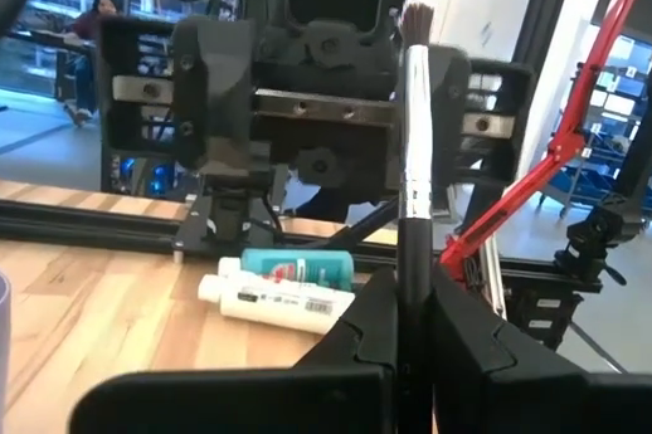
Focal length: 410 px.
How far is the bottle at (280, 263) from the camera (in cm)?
49.8
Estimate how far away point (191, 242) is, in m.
0.52
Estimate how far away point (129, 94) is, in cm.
16.7
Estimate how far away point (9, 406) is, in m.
0.29
